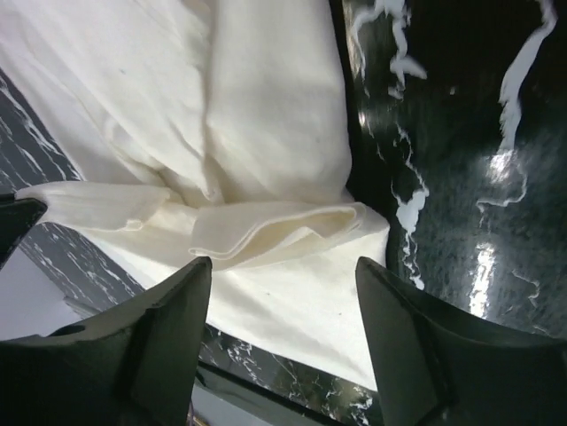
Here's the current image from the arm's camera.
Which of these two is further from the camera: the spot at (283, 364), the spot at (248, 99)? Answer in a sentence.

Measured from the camera, the farther of the spot at (283, 364) and the spot at (248, 99) is the spot at (283, 364).

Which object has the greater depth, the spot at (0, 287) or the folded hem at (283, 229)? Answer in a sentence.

Given the spot at (0, 287) and the folded hem at (283, 229), the farther one from the lens is the spot at (0, 287).

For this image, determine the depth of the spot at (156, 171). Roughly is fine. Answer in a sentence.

The spot at (156, 171) has a depth from the camera of 234 mm.

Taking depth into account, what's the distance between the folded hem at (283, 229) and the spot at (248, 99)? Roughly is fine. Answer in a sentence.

The distance separating the folded hem at (283, 229) and the spot at (248, 99) is roughly 63 mm.

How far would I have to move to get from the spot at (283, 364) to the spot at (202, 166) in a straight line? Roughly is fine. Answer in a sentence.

The real-world distance between the spot at (283, 364) and the spot at (202, 166) is approximately 284 mm.

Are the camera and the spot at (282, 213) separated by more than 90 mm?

yes

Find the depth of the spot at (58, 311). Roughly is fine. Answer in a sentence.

The camera depth at the spot at (58, 311) is 787 mm.

